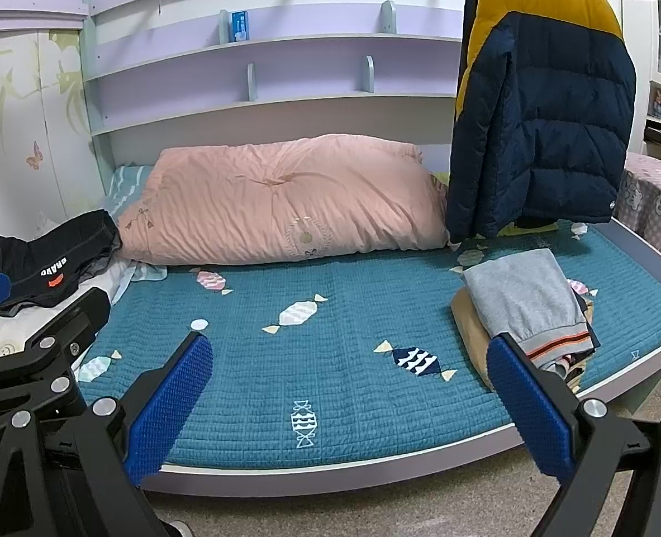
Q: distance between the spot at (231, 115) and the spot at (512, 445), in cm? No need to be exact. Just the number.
142
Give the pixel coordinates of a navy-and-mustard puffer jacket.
(542, 98)
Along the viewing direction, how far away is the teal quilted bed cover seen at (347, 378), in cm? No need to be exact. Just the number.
63
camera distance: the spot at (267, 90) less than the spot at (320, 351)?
no
